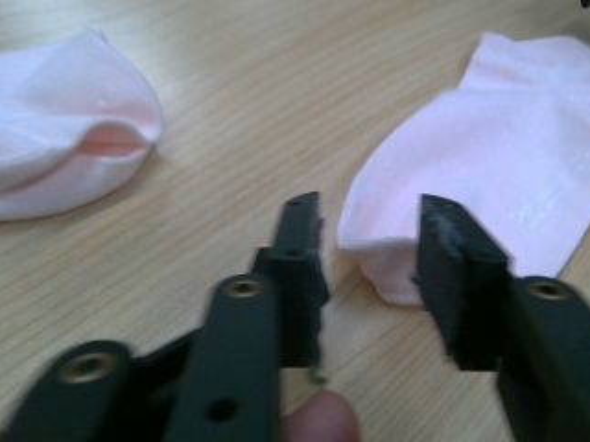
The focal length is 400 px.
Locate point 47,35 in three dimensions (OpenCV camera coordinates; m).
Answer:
(-0.117, -0.088, 0.198)

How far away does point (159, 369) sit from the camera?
0.214 feet

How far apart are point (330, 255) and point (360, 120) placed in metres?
0.07

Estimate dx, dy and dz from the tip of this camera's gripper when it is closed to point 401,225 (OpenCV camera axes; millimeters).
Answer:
(12, -5, 8)

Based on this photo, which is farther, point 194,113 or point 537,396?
point 194,113

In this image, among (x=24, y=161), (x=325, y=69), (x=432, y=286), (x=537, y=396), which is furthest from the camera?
(x=325, y=69)

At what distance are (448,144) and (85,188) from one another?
130 millimetres

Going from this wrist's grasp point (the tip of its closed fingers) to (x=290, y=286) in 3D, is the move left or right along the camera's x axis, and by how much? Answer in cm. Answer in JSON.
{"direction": "left", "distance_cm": 2.1}

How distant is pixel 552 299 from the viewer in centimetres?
6.2

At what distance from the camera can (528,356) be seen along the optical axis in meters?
0.06

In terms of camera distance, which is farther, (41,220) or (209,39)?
(209,39)

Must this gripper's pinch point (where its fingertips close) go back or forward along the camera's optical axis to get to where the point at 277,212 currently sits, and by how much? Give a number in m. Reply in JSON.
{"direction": "forward", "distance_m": 0.030}

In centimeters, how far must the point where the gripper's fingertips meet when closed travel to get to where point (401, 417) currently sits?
4.7

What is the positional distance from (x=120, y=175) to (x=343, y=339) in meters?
0.09

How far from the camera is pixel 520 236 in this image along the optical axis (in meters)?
0.13

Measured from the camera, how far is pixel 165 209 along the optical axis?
14.1 cm

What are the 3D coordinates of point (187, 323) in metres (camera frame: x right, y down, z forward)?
(-0.031, 0.029, 0.117)

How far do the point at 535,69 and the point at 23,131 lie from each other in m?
0.21

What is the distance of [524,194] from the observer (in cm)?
14.0

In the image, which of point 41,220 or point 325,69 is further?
point 325,69

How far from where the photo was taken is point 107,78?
146 mm

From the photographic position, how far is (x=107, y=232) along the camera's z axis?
0.441 ft

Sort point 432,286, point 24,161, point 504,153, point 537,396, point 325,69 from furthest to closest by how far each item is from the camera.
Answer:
point 325,69
point 504,153
point 24,161
point 432,286
point 537,396

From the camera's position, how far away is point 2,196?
0.421 feet

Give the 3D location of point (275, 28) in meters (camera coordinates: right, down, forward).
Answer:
(-0.010, -0.100, 0.209)

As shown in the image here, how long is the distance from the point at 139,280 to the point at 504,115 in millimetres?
155
